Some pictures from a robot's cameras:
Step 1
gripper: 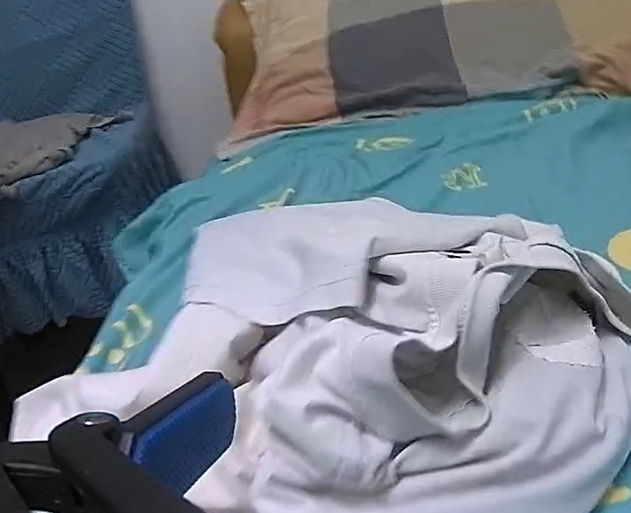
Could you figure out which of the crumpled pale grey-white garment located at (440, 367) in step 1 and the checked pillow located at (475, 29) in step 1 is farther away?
the checked pillow
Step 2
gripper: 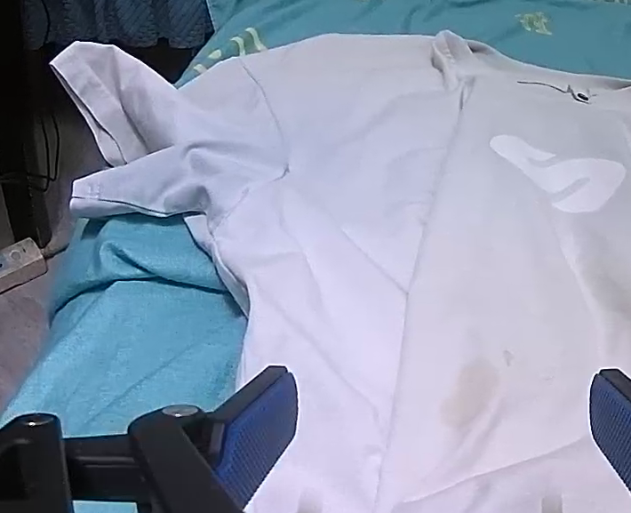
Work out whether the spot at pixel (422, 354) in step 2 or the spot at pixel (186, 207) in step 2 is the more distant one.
the spot at pixel (186, 207) in step 2
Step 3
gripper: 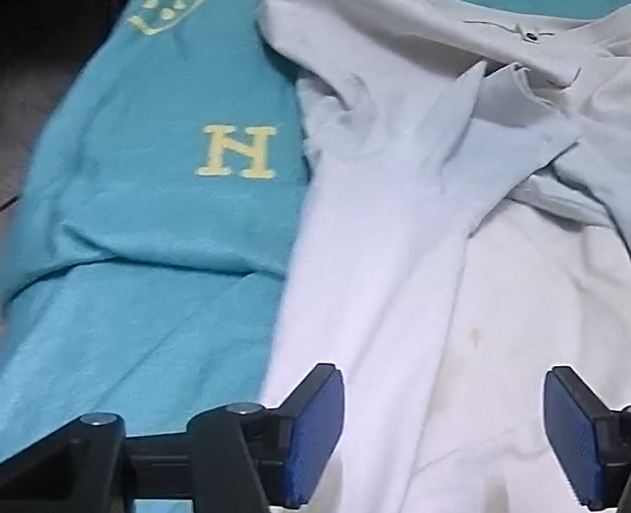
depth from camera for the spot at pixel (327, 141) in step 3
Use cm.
about 36.8 cm
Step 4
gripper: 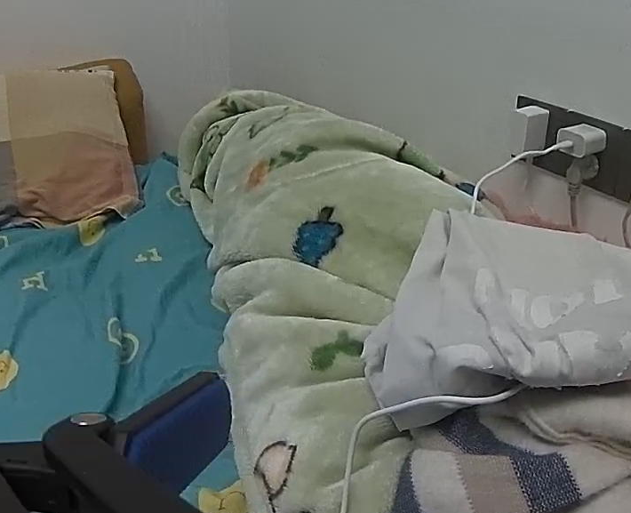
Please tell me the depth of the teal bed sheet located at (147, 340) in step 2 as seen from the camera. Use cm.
about 32.3 cm
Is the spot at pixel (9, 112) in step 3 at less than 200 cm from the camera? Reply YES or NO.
YES
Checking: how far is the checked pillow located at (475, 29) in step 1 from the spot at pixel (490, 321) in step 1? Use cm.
about 73.7 cm
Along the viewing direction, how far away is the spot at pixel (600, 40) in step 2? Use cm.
about 68.4 cm
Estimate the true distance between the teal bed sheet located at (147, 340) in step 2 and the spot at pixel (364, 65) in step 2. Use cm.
about 31.2 cm
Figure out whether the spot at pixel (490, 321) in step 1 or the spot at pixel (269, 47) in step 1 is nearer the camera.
the spot at pixel (490, 321) in step 1
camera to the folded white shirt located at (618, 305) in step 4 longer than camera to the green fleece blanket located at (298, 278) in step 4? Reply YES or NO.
NO
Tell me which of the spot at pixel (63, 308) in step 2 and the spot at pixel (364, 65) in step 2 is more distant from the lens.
the spot at pixel (364, 65) in step 2
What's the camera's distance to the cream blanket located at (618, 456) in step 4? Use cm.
about 37.4 cm
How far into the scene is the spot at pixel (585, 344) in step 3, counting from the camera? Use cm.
about 29.7 cm
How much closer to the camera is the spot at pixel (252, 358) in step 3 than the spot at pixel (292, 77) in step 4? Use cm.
108.8 cm
